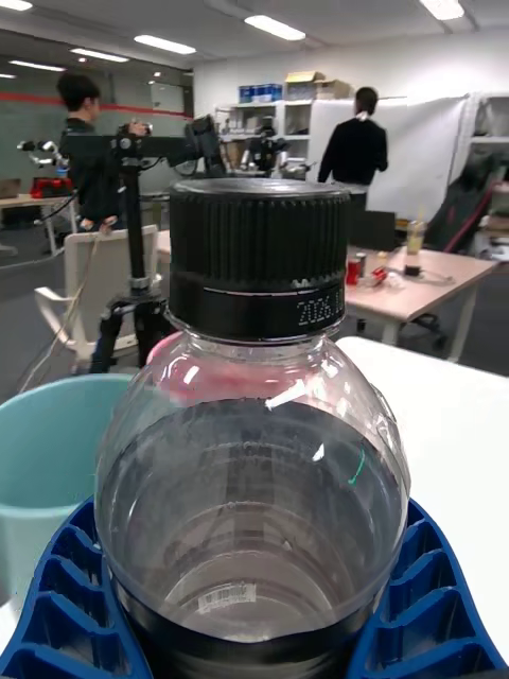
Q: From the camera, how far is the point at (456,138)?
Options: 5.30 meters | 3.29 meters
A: 5.30 meters
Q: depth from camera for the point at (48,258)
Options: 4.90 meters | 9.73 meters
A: 4.90 meters
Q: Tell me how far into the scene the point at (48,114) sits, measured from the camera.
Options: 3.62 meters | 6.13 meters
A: 6.13 meters
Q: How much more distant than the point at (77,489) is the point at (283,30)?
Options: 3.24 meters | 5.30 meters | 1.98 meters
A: 5.30 meters
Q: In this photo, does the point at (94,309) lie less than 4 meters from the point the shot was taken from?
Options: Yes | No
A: Yes
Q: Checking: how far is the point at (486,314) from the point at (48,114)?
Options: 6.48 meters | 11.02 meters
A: 6.48 meters
